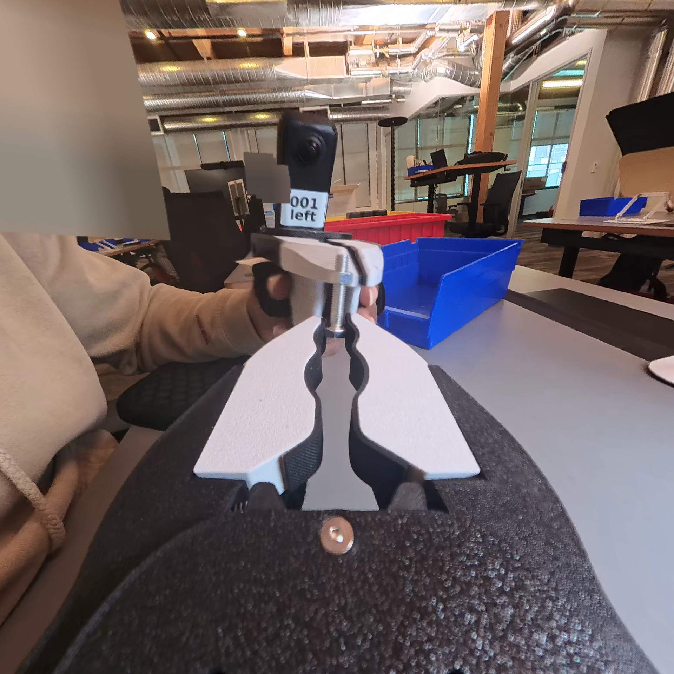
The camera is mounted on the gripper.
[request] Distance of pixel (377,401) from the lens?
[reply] 82 mm
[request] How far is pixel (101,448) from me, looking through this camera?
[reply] 270 mm
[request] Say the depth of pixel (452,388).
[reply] 86 mm
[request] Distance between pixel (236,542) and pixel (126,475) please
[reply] 253 mm
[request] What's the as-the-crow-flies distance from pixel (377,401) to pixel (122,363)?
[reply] 377 mm
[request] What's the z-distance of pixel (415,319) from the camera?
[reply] 359 mm
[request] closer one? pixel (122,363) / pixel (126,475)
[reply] Pixel (126,475)
